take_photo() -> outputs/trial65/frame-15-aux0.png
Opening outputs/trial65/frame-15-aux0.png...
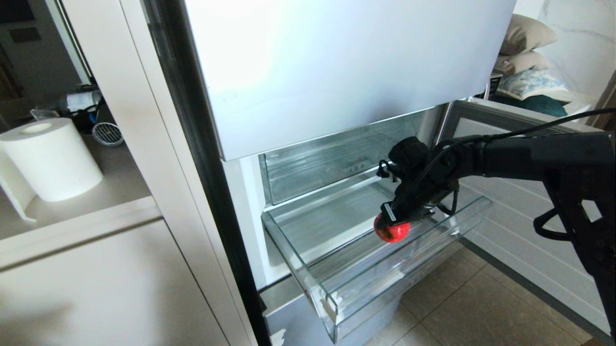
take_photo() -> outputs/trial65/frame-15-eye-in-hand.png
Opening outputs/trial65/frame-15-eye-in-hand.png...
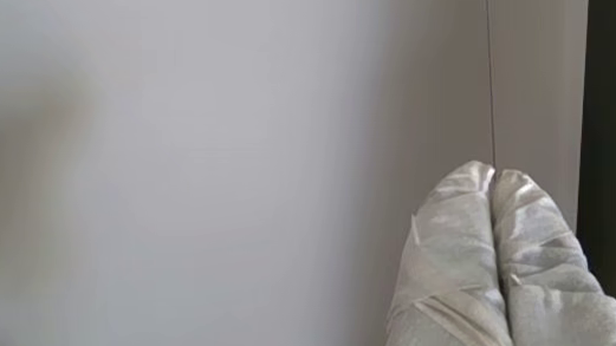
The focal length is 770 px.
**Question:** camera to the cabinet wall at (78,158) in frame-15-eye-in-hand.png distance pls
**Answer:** Roughly 25.9 centimetres.

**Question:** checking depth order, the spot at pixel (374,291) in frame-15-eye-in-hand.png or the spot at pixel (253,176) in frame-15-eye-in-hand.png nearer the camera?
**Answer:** The spot at pixel (253,176) in frame-15-eye-in-hand.png.

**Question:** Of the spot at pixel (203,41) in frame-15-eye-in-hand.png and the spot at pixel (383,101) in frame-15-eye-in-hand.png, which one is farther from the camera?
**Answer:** The spot at pixel (383,101) in frame-15-eye-in-hand.png.

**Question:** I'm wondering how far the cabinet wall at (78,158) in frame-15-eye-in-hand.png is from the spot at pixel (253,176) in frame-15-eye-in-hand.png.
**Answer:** Roughly 6.7 centimetres.

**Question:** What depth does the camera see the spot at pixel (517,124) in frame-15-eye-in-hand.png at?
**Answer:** Roughly 37.5 centimetres.

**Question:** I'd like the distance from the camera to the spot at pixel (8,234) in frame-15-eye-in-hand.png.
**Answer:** Roughly 25.8 centimetres.

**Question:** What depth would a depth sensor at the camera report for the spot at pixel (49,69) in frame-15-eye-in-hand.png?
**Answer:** Roughly 24.1 centimetres.

